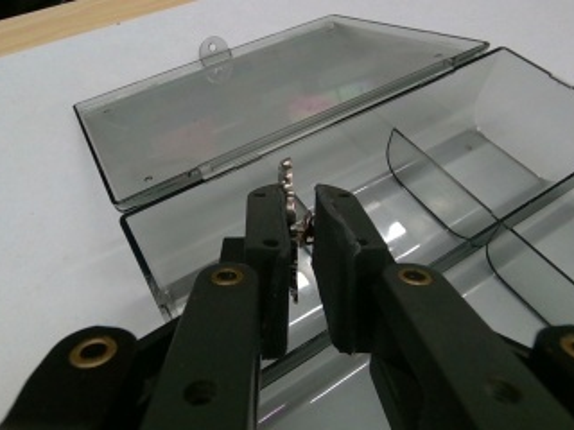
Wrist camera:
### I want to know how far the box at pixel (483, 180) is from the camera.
The box at pixel (483, 180) sits about 7.6 inches away.

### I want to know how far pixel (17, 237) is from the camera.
Pixel (17, 237) sits about 6.7 inches away.

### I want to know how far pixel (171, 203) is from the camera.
Pixel (171, 203) sits about 5.3 inches away.

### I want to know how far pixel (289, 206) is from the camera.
Pixel (289, 206) sits about 4.1 inches away.

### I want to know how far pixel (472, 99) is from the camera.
Pixel (472, 99) sits about 8.1 inches away.

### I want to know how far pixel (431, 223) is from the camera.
Pixel (431, 223) sits about 6.9 inches away.

